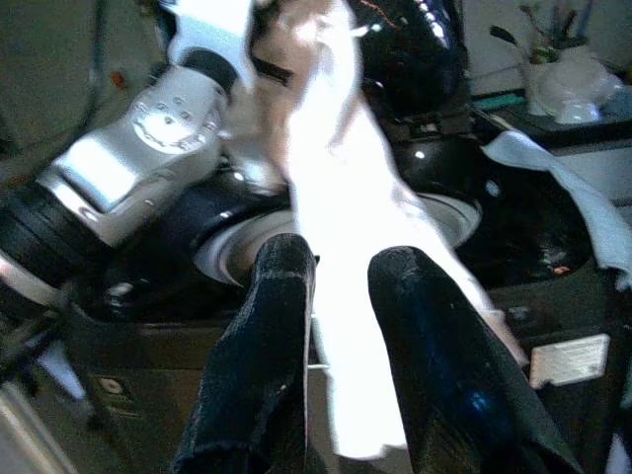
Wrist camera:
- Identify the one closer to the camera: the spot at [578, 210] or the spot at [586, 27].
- It's the spot at [578, 210].
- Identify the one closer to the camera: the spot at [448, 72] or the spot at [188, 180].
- It's the spot at [188, 180].
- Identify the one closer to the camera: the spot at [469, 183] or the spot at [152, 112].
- It's the spot at [152, 112].
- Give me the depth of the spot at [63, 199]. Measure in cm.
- Roughly 22.2cm.
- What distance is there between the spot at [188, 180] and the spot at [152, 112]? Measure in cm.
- Somewhere around 4.8cm.
